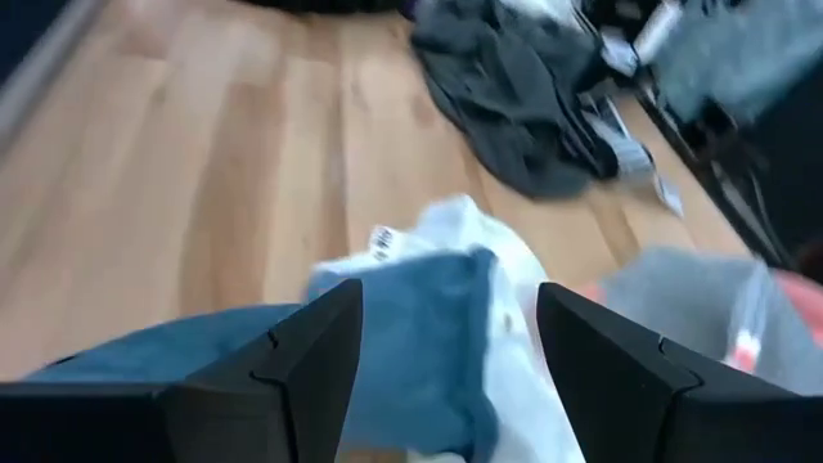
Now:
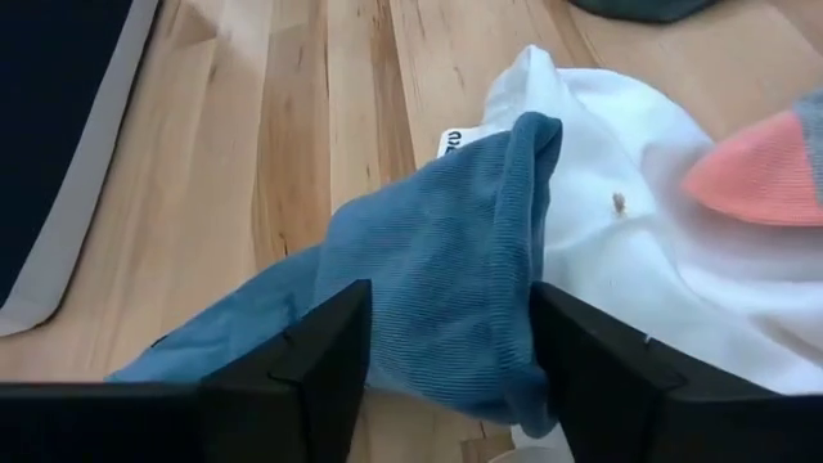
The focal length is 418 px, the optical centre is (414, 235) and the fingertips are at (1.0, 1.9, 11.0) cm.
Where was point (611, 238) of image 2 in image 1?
[501, 347]
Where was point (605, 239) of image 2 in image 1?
[502, 345]
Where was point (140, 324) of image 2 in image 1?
[21, 331]
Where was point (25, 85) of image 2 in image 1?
out of view
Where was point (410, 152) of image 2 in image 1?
[346, 236]
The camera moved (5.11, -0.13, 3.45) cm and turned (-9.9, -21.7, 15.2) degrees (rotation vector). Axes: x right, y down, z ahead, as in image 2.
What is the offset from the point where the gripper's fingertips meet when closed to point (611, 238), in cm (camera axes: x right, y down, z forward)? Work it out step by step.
In image 1: (501, 347)
Lens distortion: small
Without the rotation = (501, 347) rotated by (9.9, 21.7, -15.2) degrees = (706, 232)
Disparity in x = 706 - 611 = 95 px
Pixels from centre = 706 - 414 = 292 px
Depth = (focal length * move right - pixels from centre * move ahead) / disparity = (418 * 5.11 - 292 * 3.45) / 95 = (2135.98 - 1007.4) / 95 = 1128.58 / 95 = 11.9 cm
Right of the camera = (x - centre x) * depth / focal length = (611 - 414) * 11.9 / 418 = 5.6 cm
Down from the camera = (y - centre y) * depth / focal length = (238 - 235) * 11.9 / 418 = 0.1 cm
Offset = (right, down, depth) - fingertips = (5.6, 0.1, 11.9) - (1.0, 1.9, 11.0) = (4.6, -1.8, 0.9) cm
Between the fingers? no
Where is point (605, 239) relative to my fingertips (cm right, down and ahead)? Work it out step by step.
In image 1: (502, 345)
Lens distortion: small
Without the rotation = (502, 345) rotated by (9.9, 21.7, -15.2) degrees = (707, 229)
Disparity in x = 707 - 605 = 102 px
Pixels from centre = 707 - 414 = 293 px
Depth = (focal length * move right - pixels from centre * move ahead) / disparity = (418 * 5.11 - 293 * 3.45) / 102 = (2135.98 - 1010.85) / 102 = 1125.13 / 102 = 11.0 cm
Right of the camera = (x - centre x) * depth / focal length = (605 - 414) * 11.0 / 418 = 5.0 cm
Down from the camera = (y - centre y) * depth / focal length = (239 - 235) * 11.0 / 418 = 0.1 cm
Offset = (right, down, depth) - fingertips = (5.0, 0.1, 11.0) - (1.0, 1.9, 11.0) = (4.0, -1.8, 0.0) cm
Between the fingers? maybe
